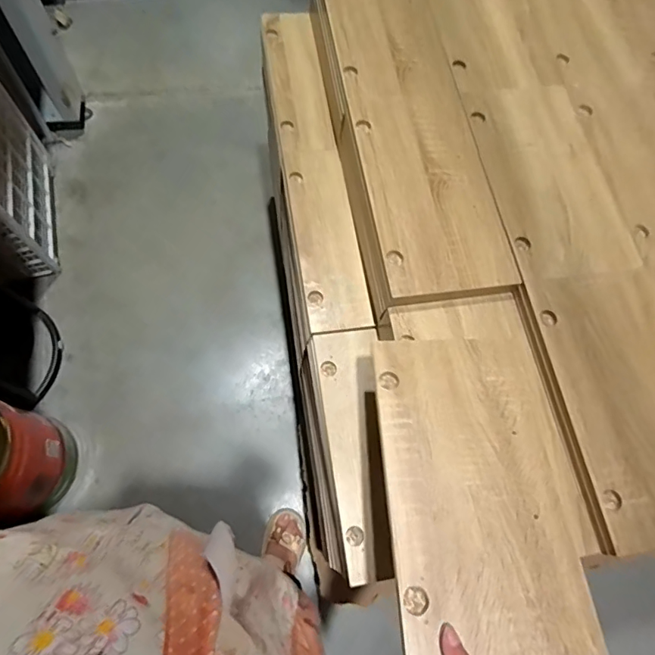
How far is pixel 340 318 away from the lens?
2.487 feet

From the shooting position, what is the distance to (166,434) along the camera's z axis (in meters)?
1.255

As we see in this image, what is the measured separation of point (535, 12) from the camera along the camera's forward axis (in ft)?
2.869

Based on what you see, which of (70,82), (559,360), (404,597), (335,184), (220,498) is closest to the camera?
(404,597)

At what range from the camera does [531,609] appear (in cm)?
46.7

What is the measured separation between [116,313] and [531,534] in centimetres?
123.3

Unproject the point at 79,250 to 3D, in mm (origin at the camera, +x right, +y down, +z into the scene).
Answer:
(-761, -236, 1409)

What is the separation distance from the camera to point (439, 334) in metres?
0.658

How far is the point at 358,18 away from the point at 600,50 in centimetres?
44.7

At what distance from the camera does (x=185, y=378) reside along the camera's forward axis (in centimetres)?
132.7

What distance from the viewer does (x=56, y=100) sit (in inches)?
58.47

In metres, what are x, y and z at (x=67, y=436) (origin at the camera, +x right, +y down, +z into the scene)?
(-0.662, 0.278, 1.171)

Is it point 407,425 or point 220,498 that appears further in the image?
point 220,498

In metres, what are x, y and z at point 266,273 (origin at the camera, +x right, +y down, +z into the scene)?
(-0.188, -0.164, 1.413)

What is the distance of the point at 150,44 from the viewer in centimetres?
184.7

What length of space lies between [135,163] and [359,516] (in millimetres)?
1387

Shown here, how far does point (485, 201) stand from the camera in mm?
716

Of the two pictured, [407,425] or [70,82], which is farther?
[70,82]

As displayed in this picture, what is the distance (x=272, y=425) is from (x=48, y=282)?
78.6 cm

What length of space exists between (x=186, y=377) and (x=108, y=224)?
56.3cm

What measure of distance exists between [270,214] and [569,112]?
2.906 feet

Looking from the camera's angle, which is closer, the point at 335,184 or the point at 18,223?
the point at 335,184

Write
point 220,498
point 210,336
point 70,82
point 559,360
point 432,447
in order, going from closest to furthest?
1. point 432,447
2. point 559,360
3. point 220,498
4. point 210,336
5. point 70,82
